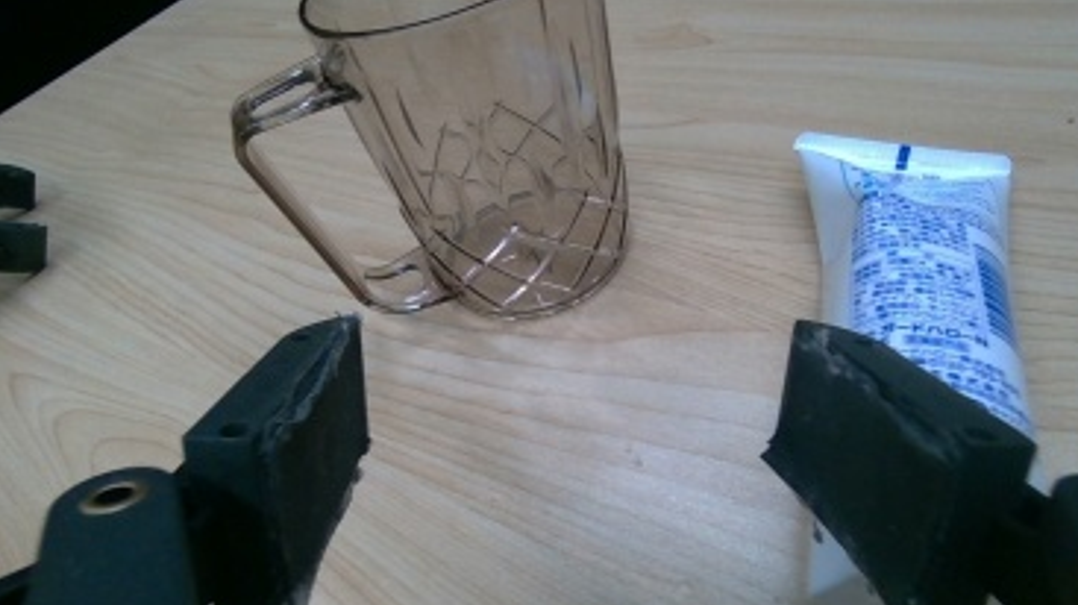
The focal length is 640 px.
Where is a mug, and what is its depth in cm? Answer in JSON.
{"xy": [465, 69], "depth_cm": 14.1}
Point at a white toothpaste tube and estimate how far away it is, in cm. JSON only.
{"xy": [909, 201], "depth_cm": 16.1}
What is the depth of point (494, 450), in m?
0.182
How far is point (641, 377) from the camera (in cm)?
18.5
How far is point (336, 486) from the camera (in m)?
0.087
